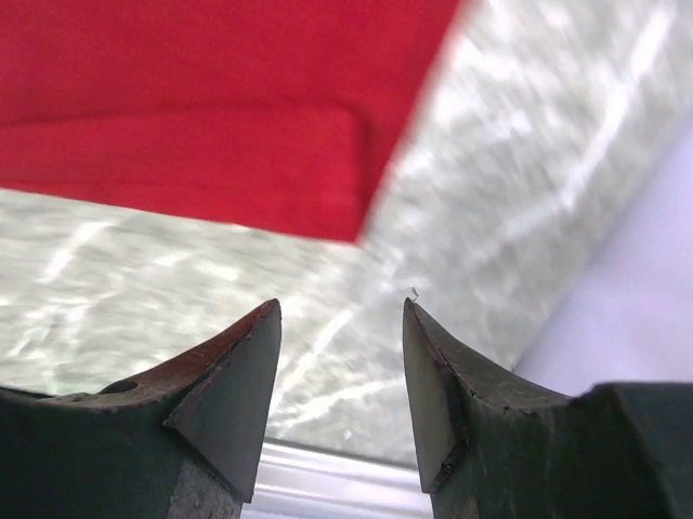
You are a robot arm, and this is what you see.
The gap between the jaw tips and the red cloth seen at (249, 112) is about 4 in.
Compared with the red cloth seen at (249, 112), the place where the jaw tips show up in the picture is lower.
